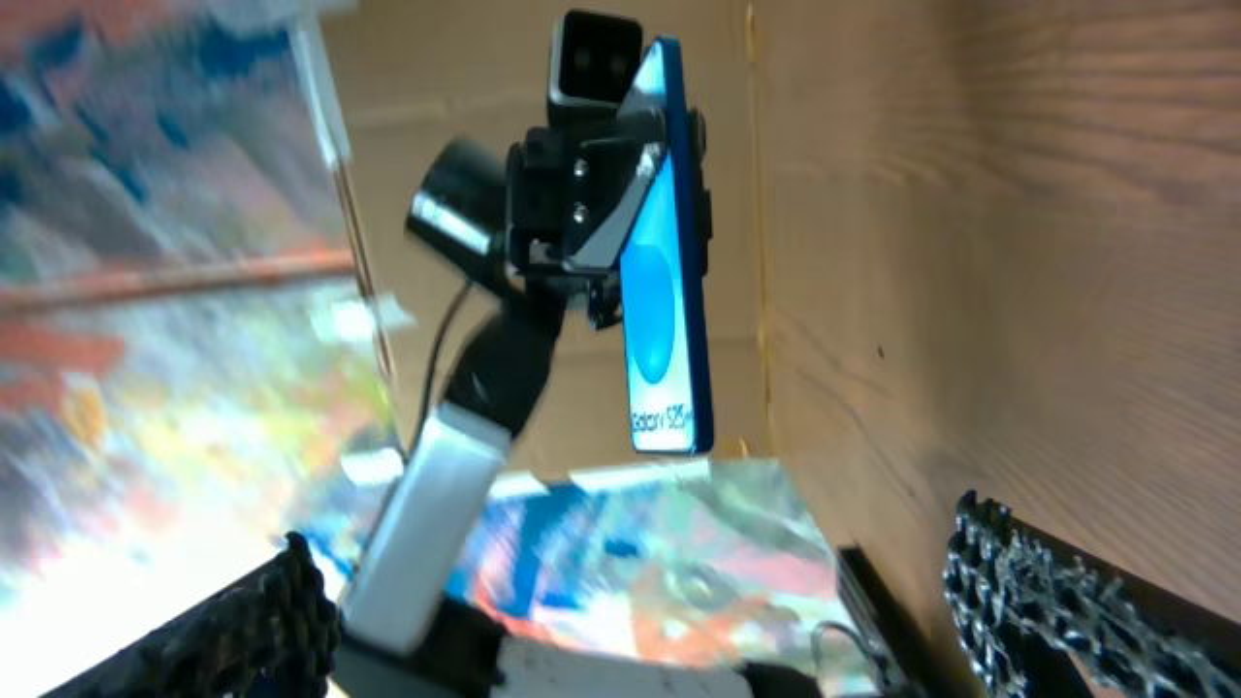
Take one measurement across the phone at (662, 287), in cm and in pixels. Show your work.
Real size ~ 14.6 cm
Endpoints: (649, 50), (672, 452)
Size in the image = sqrt((672 - 649)**2 + (452 - 50)**2) = 403 px
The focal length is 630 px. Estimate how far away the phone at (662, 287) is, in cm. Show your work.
Depth = focal length * real size / size in the image = 630 * 14.6 / 403 = 22.8 cm
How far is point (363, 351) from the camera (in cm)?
101.4
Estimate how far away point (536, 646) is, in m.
0.500
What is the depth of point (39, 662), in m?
1.172
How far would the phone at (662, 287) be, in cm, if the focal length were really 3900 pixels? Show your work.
Depth = focal length * real size / size in the image = 3900 * 14.6 / 403 = 141.3 cm
